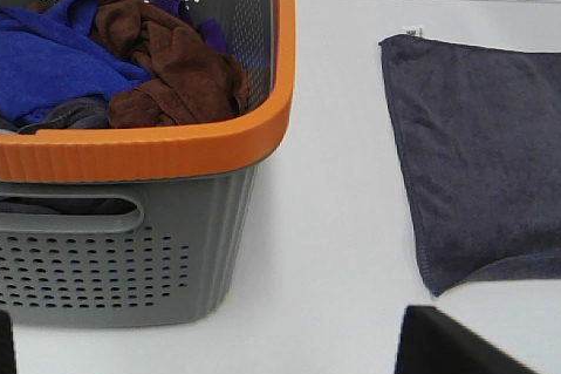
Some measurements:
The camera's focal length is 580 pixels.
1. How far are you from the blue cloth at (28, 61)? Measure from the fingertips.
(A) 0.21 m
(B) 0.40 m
B
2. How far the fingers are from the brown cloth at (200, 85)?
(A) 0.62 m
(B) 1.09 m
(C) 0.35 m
C
